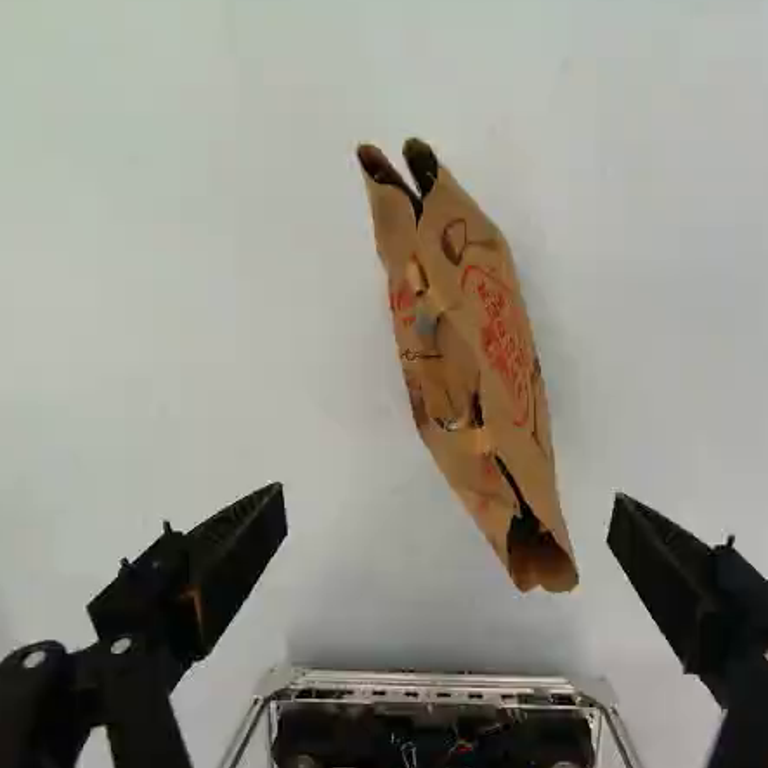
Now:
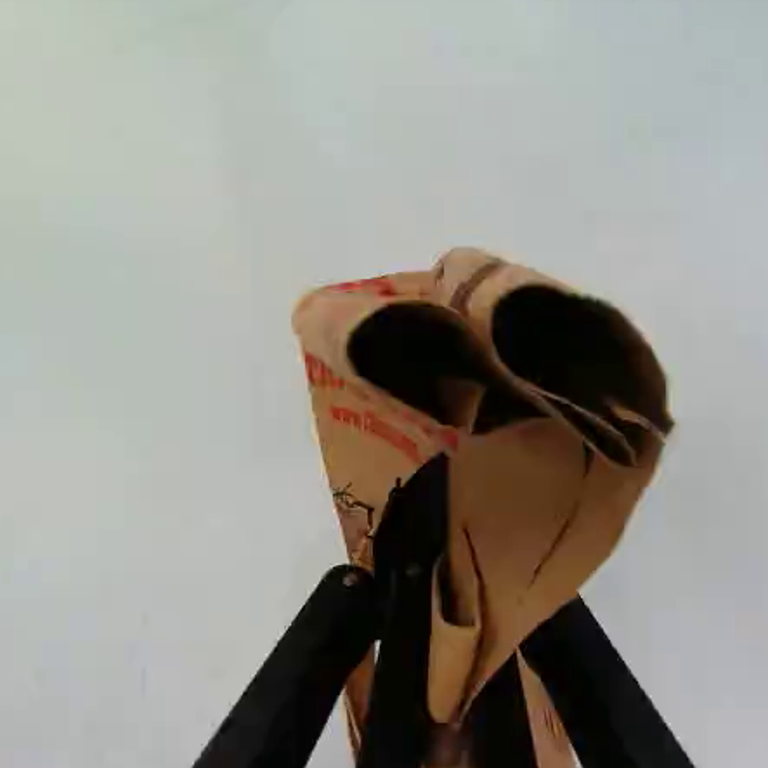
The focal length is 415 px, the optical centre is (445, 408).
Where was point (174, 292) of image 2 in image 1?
[112, 15]
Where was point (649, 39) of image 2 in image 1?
out of view
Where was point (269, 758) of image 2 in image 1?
on the gripper
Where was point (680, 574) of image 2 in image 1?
[683, 384]
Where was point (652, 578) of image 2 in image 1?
[655, 386]
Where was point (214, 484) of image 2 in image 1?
[202, 270]
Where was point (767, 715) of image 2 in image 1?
[730, 506]
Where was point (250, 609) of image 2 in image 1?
[259, 396]
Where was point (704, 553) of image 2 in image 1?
[713, 366]
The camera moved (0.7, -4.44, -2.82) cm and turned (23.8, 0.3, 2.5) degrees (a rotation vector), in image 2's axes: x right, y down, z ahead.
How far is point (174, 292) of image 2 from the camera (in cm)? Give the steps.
In image 1: (112, 15)
Lens distortion: too large to triangulate
Depth by eye ≈ 69.7 cm
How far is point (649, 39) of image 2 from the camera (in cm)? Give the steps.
In image 1: out of view, so can't triangulate
Depth by eye ≈ 84.6 cm
